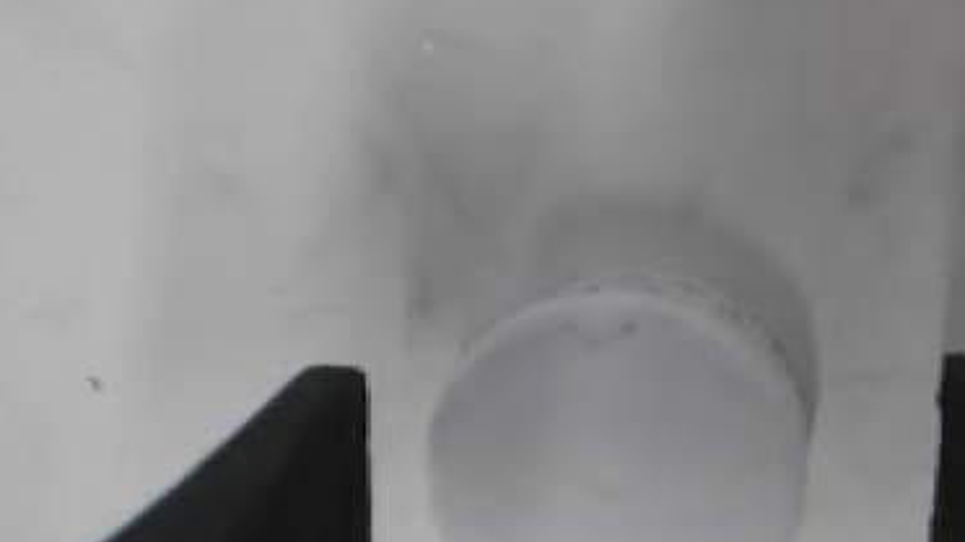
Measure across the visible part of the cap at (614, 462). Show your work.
Actual span ≈ 4.1 cm
Opposite edges: (429, 462), (805, 462)
Apparent span = 805 − 429 = 376 px
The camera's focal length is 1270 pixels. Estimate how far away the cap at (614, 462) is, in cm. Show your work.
Depth = focal length × actual span ÷ apparent span = 1270 × 4.1 ÷ 376 = 13.8 cm
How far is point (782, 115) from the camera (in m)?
0.13
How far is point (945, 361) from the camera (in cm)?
12.1
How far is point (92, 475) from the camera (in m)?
0.14
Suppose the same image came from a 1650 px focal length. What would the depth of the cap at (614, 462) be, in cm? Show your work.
Depth = focal length × actual span ÷ apparent span = 1650 × 4.1 ÷ 376 = 18.0 cm
